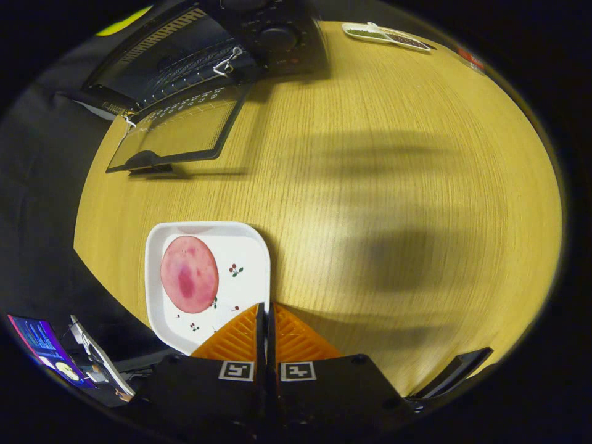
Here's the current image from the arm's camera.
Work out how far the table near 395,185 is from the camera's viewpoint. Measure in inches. 5.1 in
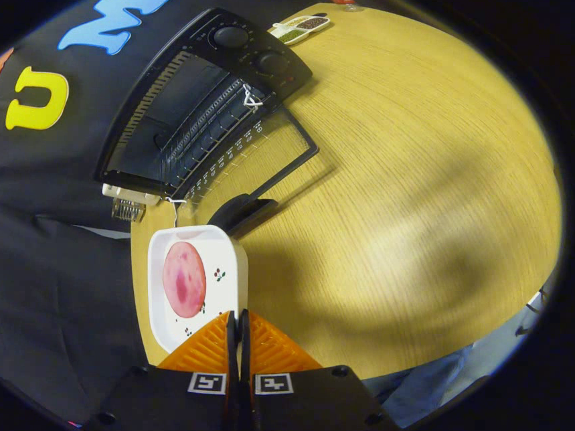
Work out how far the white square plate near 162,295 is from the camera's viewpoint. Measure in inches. 7.6 in
